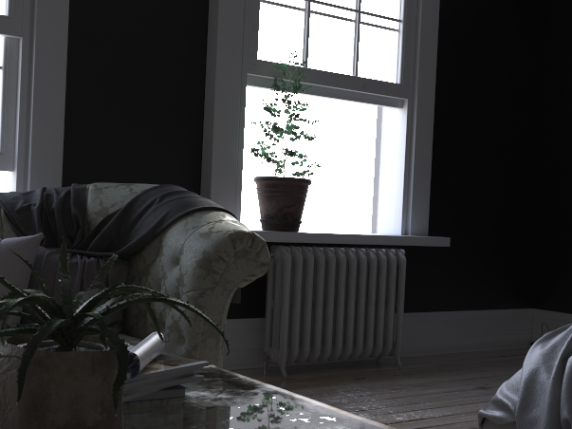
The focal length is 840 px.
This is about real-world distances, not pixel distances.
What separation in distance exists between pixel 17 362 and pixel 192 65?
3984 mm

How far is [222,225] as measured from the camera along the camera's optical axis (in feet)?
11.9

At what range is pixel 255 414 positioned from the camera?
1.85m

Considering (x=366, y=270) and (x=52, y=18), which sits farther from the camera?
(x=366, y=270)

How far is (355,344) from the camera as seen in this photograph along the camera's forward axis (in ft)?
18.9

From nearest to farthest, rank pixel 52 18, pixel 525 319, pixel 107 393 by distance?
pixel 107 393 → pixel 52 18 → pixel 525 319

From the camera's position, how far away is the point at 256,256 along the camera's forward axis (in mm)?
3563

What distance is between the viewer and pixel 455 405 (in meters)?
4.66

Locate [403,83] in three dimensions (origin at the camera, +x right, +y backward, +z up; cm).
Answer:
(85, -608, 94)

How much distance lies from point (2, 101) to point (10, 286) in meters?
3.33

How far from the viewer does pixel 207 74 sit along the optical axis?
5285mm

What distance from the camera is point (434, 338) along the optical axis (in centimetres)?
643

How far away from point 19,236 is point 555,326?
4.62m

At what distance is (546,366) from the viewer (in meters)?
3.53

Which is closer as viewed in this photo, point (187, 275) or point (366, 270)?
point (187, 275)

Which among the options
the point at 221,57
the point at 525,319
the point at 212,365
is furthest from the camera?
the point at 525,319

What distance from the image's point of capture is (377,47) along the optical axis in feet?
19.6

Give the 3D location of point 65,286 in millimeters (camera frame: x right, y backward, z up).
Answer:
(-392, -1503, -128)

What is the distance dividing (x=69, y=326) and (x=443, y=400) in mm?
3624

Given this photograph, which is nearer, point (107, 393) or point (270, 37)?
point (107, 393)

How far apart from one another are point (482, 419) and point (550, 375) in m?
0.46

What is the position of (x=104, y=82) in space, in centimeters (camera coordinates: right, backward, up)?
(-106, -494, 77)

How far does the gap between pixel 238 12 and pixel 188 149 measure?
906mm
